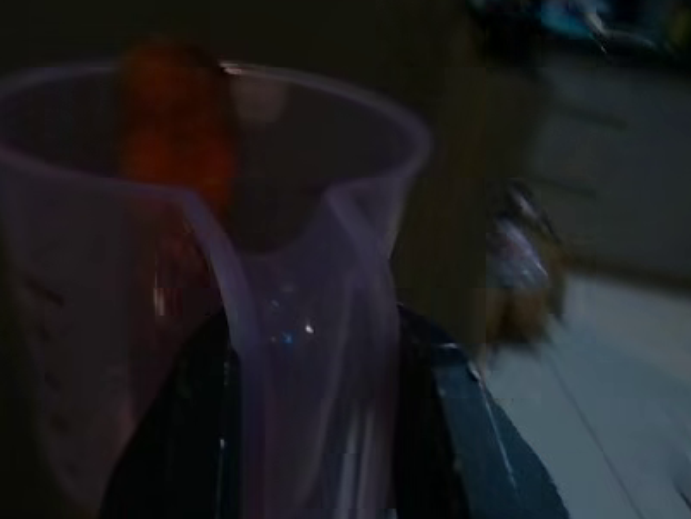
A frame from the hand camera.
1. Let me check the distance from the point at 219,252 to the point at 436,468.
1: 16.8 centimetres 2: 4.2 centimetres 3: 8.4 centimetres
2
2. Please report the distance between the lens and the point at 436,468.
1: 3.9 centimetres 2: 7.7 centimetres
2
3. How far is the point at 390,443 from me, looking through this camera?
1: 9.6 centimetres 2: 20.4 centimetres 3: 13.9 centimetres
1
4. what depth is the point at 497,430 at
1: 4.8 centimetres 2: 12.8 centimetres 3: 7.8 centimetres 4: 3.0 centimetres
3
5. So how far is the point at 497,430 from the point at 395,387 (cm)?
1.8 centimetres
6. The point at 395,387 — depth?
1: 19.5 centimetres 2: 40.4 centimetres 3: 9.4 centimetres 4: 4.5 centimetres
3
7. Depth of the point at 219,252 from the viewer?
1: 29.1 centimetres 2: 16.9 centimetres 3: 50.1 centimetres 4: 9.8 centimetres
4
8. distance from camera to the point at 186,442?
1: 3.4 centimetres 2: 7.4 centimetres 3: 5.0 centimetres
2
